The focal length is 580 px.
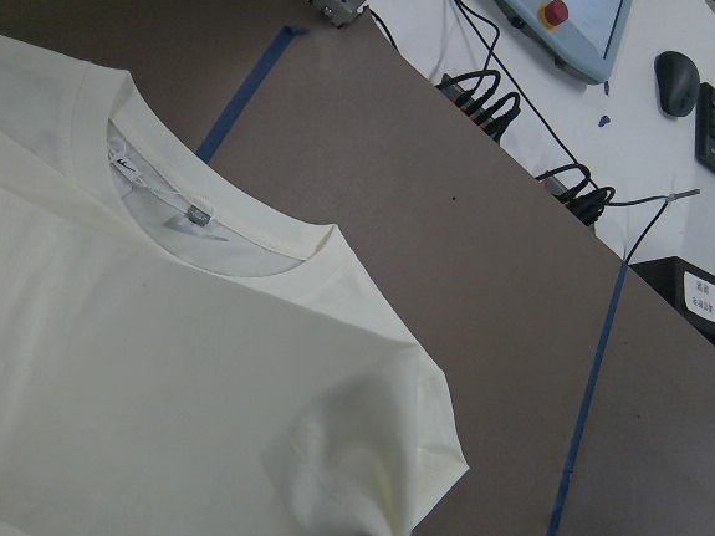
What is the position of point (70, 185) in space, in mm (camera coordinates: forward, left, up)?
(330, 164, 47)

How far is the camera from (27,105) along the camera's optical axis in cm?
32.6

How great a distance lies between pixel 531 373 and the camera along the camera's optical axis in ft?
1.647

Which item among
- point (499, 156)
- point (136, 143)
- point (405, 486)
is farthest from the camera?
point (499, 156)

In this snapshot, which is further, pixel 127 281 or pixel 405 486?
pixel 127 281

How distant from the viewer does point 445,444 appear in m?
0.439

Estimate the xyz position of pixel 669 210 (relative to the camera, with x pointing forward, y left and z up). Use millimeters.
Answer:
(836, -448, 82)

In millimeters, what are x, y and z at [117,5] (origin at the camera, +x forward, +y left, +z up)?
(364, 151, 165)

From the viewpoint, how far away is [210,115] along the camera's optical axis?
0.385m

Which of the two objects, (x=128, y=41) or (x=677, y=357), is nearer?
(x=128, y=41)

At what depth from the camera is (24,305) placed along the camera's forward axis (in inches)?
11.96

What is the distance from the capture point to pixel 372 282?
43.1 centimetres

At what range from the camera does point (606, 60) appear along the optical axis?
0.776m

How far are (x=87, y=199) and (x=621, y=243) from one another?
0.655 metres

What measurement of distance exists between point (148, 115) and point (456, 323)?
0.900 feet

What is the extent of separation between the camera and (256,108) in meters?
0.405

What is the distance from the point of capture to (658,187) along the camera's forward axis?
2.727 feet

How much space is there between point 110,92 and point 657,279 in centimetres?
66.0

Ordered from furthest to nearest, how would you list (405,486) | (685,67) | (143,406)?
(685,67) > (143,406) > (405,486)

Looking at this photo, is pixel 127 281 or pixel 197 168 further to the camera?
pixel 197 168

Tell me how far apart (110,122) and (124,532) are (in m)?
0.235

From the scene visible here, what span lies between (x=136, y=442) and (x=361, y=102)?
29.2cm
